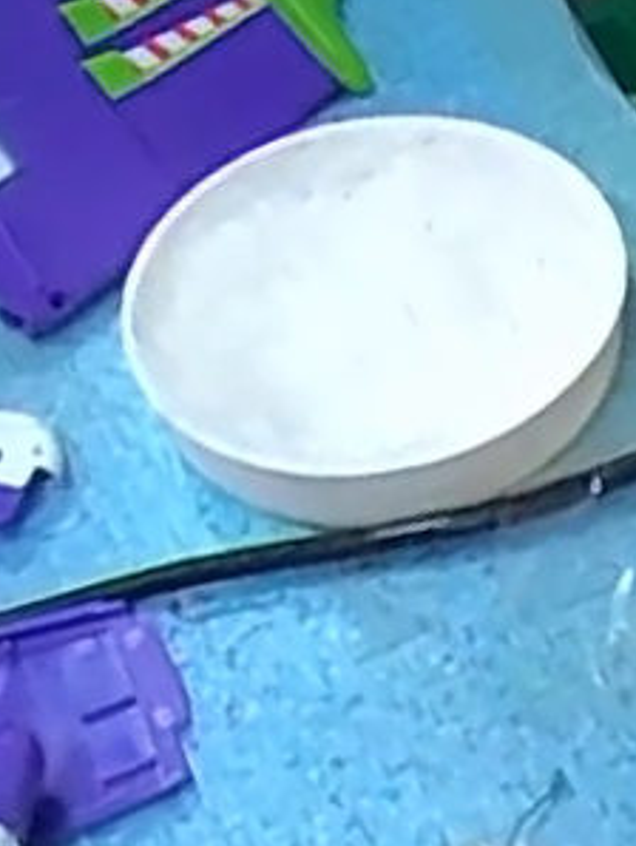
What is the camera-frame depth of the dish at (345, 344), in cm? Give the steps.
Edge pixels: (121, 318), (623, 318)
Actual size across the view: about 11.2 cm
Apparent size = 623 - 121 = 502 px
Focal length: about 1690 px
Depth = focal length * actual size / apparent size = 1690 * 11.2 / 502 = 37.7 cm
